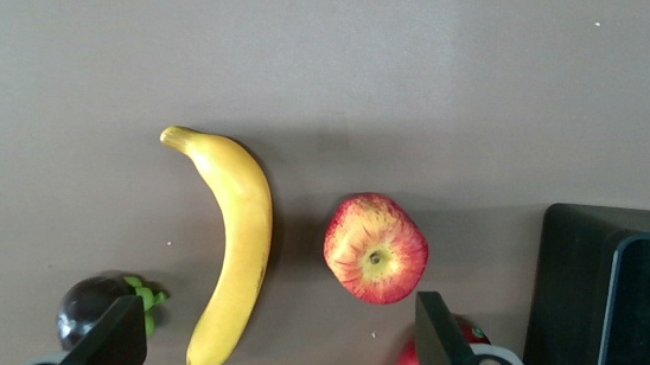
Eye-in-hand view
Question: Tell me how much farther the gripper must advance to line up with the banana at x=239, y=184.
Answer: 16.4 centimeters.

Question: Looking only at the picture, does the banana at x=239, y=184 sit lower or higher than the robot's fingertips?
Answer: Higher.

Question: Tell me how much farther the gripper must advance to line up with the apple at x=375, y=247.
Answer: 13.5 centimeters.

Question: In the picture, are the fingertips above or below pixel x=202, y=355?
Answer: Above.

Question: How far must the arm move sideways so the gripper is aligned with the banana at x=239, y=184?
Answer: 4.2 centimeters left.

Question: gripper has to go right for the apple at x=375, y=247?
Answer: Yep.

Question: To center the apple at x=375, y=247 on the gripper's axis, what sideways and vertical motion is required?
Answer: 5.2 centimeters right; 2.6 centimeters down.

